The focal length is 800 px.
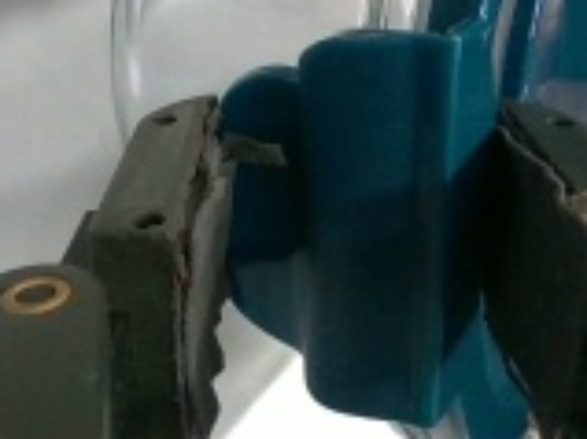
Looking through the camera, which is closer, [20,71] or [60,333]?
[60,333]

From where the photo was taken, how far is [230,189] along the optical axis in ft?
0.320

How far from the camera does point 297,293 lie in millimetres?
109

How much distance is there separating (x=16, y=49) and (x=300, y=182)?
12.3cm

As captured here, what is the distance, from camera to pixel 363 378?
0.103m

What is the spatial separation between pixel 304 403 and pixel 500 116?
5.61 inches

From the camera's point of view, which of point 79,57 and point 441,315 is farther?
point 79,57

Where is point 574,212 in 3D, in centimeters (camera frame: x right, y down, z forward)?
(2.7, -0.1, 7.7)

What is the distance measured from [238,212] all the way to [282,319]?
0.69 inches

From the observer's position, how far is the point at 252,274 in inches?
4.39

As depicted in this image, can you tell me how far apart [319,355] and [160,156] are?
3.4cm

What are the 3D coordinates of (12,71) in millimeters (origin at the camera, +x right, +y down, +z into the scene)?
(-69, -36, 192)

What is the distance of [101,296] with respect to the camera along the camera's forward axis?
0.070 meters

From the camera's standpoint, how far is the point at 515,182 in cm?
9.2

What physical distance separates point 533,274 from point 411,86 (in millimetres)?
24

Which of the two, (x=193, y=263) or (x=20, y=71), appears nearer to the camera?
(x=193, y=263)

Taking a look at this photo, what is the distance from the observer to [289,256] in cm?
10.6

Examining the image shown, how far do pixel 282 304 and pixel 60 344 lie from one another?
0.052 metres

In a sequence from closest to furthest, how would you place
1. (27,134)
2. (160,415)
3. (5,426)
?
(5,426) < (160,415) < (27,134)

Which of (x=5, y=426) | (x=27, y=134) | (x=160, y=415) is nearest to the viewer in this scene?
(x=5, y=426)

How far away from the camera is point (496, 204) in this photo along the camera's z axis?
0.324 feet

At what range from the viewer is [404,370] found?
10.1 centimetres

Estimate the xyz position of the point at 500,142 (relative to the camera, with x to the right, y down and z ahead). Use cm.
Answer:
(2.5, -1.0, 9.7)
